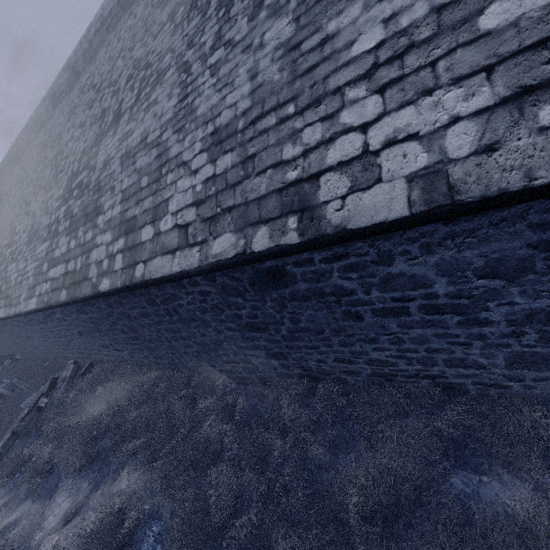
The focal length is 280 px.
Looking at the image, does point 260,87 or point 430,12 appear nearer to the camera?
point 430,12

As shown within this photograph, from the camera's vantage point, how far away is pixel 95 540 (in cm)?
388

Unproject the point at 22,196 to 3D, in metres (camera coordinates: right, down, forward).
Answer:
(-10.23, -3.19, 11.16)

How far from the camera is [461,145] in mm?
1965

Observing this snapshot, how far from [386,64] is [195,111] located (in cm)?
284

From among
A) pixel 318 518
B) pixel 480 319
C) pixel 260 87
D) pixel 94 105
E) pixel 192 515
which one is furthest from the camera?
pixel 94 105

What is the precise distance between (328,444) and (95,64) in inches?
467

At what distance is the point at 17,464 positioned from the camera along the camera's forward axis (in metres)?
6.50

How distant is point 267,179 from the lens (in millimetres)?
3043

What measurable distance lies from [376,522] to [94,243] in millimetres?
6371

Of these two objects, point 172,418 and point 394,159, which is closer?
point 394,159

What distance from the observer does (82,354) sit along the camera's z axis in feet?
29.2

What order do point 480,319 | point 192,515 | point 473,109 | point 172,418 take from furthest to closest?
point 172,418 → point 192,515 → point 480,319 → point 473,109

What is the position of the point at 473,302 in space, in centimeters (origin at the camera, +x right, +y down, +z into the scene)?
(183, 26, 254)

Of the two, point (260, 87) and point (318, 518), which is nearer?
point (318, 518)

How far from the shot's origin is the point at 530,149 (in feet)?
5.65

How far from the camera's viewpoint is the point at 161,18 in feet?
18.8

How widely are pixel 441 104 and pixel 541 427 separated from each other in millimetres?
3276

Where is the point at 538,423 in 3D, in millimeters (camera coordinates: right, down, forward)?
(2662, 1498, 2779)

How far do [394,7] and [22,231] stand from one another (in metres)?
12.6

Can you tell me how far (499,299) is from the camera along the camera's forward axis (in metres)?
2.42

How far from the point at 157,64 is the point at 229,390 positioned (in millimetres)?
6465

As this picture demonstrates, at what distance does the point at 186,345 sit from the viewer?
5477 mm
